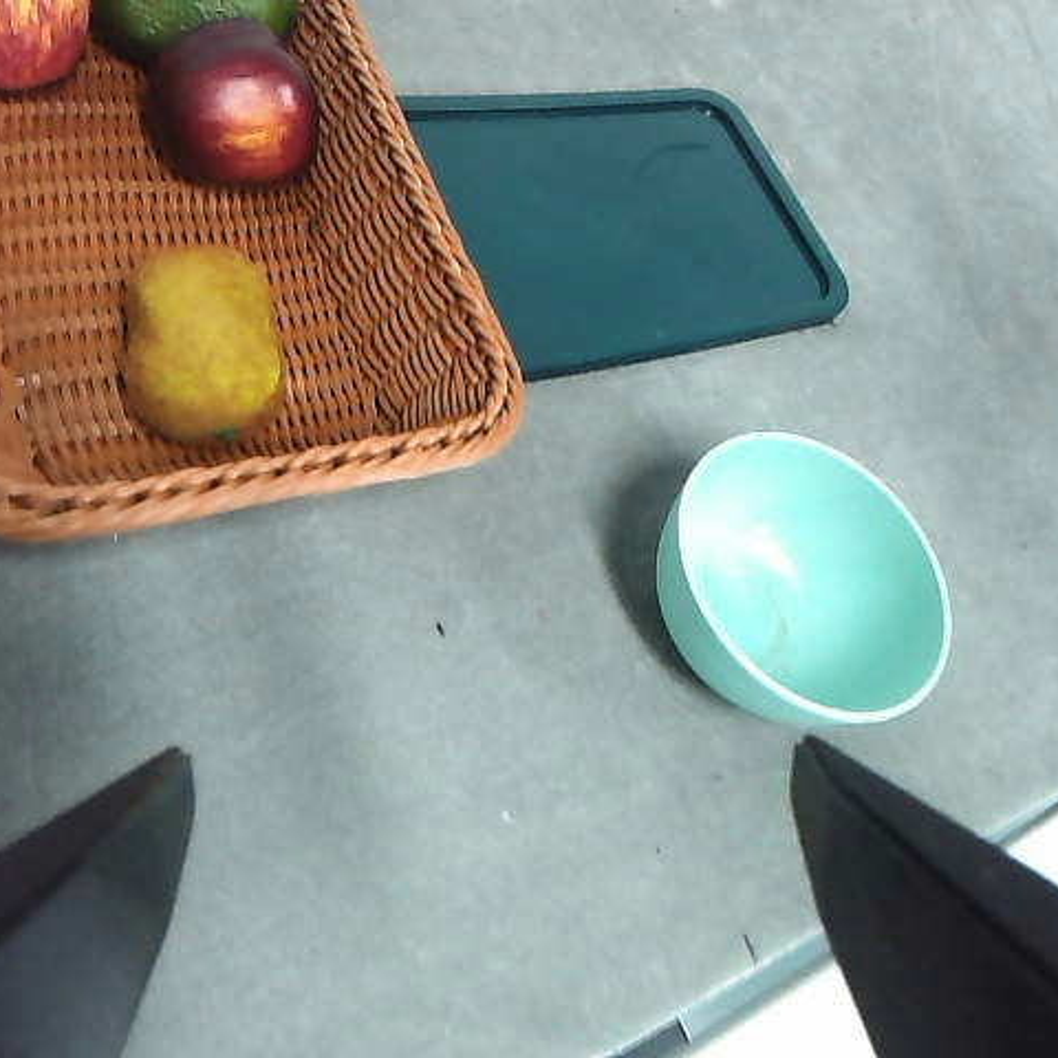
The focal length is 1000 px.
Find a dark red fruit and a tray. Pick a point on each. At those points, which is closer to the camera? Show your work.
Dark red fruit: pixel (234, 104), depth ≈ 37.9 cm
Tray: pixel (624, 221), depth ≈ 51.8 cm
Compare the depths: 37.9 < 51.8
Closer: dark red fruit
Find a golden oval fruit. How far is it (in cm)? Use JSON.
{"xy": [199, 344], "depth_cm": 33.1}
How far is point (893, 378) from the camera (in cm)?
54.3
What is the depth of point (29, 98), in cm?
40.8
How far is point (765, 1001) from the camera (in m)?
0.358
